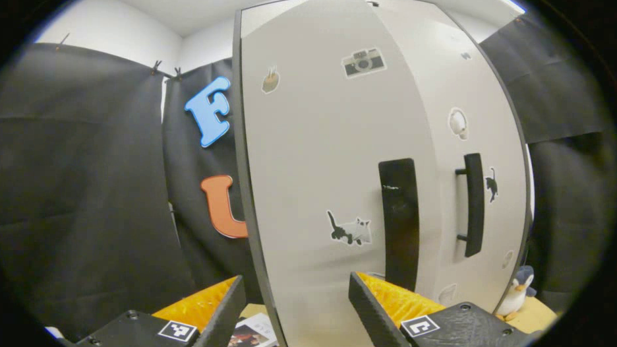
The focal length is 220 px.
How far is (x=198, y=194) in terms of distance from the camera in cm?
84.8

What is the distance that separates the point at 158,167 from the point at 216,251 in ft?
1.672

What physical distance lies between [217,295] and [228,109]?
90.1 centimetres

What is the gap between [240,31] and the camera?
332 millimetres

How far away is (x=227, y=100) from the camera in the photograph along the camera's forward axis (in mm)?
840

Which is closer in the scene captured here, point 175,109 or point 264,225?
point 264,225

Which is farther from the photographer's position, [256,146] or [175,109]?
[175,109]

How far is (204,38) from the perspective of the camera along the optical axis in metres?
1.280

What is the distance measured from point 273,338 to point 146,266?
23.46 inches

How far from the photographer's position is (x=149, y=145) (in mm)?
723

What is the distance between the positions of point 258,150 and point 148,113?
830 mm

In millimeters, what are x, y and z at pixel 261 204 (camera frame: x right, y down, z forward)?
(-67, 49, 292)

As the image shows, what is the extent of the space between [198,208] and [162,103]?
0.649 meters

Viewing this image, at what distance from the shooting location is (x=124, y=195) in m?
0.580

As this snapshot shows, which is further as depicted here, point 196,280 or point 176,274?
point 196,280

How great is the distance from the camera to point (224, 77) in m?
0.839

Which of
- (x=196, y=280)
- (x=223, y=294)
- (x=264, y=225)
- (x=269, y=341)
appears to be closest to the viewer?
(x=223, y=294)

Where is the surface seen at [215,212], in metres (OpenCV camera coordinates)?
(-0.404, 0.192, 0.843)

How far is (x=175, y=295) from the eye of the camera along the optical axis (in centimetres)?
64.6

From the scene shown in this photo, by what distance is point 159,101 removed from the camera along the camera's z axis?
31.13 inches

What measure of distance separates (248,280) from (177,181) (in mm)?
611

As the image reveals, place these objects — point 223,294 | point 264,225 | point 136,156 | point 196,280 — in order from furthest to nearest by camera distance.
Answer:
point 196,280
point 136,156
point 264,225
point 223,294

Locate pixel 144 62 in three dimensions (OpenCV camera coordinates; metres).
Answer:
(-1.158, -0.949, 0.964)
